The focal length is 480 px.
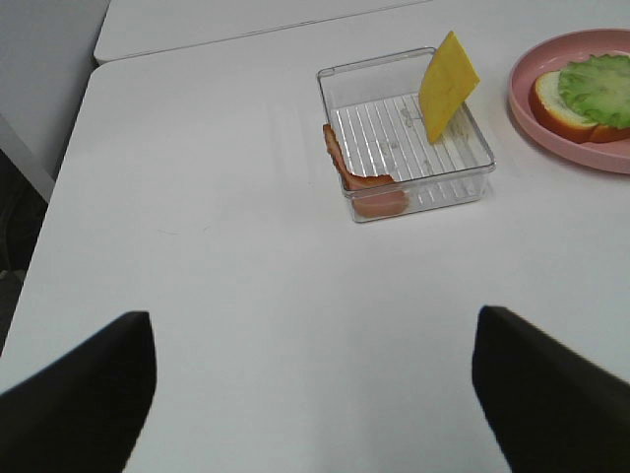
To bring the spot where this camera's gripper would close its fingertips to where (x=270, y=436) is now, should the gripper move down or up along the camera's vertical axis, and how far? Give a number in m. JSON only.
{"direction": "down", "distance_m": 0.122}

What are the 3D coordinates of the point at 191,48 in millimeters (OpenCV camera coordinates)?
(-172, -234, 689)

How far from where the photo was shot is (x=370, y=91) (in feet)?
1.820

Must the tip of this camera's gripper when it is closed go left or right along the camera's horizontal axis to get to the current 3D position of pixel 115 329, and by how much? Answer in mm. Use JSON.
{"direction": "left", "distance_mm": 42}

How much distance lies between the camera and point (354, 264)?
1.390ft

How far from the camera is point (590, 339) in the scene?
13.93 inches

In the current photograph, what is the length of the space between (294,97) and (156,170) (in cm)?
18.6

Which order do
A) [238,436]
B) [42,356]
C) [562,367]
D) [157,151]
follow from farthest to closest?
[157,151]
[42,356]
[238,436]
[562,367]

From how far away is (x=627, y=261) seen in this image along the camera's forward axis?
0.390 m

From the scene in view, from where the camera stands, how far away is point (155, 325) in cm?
41.2

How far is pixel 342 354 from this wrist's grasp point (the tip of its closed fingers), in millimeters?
263

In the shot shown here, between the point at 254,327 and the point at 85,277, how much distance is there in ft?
0.580

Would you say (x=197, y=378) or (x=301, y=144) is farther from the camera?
(x=301, y=144)

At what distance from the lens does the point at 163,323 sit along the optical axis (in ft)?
1.351

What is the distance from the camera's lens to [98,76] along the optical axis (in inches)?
26.43

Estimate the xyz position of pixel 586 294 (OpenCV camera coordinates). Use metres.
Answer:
(0.210, 0.061, 0.377)

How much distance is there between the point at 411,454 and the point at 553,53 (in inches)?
17.66

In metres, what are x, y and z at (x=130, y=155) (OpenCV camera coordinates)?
(-0.209, -0.068, 0.557)

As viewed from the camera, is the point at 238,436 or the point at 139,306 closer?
the point at 238,436

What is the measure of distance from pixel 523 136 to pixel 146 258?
39.0 cm

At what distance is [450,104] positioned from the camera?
47.3cm

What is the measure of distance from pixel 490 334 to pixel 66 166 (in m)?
0.560

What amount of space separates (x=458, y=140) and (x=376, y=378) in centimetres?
25.5

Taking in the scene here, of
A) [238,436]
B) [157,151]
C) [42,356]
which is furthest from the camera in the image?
[157,151]

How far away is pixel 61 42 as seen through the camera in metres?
0.636

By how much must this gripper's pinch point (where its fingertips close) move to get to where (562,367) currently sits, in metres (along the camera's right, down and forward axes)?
(0.045, -0.004, -0.032)

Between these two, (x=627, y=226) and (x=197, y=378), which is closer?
(x=197, y=378)
